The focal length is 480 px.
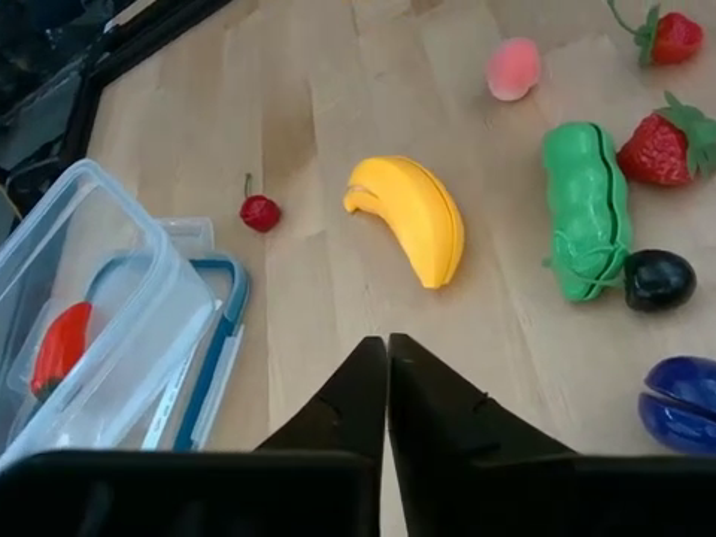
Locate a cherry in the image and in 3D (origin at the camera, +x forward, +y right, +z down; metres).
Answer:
(258, 214), at (0.320, -0.066, -0.036)

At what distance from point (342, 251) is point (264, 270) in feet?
0.189

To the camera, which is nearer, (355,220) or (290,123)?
(355,220)

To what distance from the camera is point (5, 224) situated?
265.5 cm

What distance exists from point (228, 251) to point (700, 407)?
0.909 ft

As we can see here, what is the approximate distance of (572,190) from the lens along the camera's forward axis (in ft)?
0.703

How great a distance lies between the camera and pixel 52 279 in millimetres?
380

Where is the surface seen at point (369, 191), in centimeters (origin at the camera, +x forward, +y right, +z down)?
(26.9, 0.6, -4.3)

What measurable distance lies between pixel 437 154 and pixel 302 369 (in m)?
0.149

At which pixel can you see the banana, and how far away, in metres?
(413, 217), 0.243 metres

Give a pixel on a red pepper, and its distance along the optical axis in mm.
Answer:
(61, 346), 329 mm

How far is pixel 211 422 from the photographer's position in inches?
10.65

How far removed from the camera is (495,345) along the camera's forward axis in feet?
0.730

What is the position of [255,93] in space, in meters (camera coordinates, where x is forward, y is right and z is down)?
(0.419, -0.089, -0.153)

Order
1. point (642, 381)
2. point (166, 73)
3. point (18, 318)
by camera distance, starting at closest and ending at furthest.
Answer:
point (642, 381) < point (18, 318) < point (166, 73)

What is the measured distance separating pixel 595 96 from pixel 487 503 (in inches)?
10.42

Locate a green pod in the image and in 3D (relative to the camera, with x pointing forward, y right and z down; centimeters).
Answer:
[583, 209], at (20.7, 9.6, -2.5)

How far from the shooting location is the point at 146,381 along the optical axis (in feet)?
0.938

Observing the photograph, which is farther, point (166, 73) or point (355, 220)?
point (166, 73)

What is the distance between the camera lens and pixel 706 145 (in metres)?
0.203

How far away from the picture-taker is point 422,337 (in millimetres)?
241
